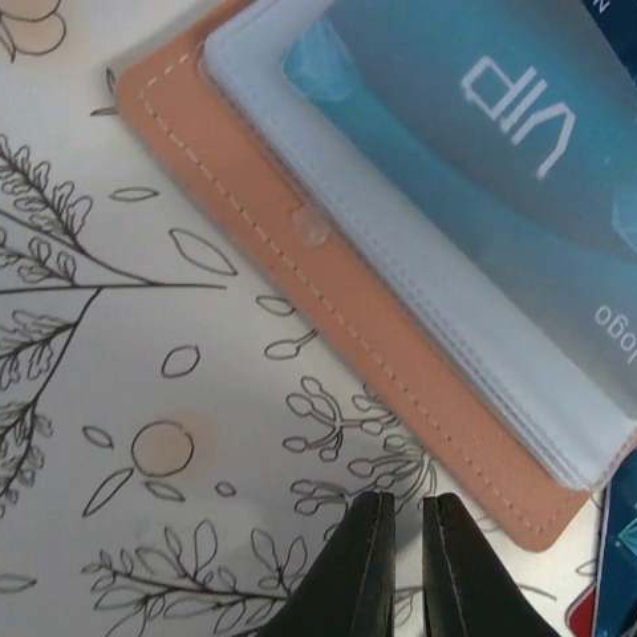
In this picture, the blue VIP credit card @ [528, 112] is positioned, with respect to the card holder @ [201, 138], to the right.
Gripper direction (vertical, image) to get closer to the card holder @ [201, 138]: up.
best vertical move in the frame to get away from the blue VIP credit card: down
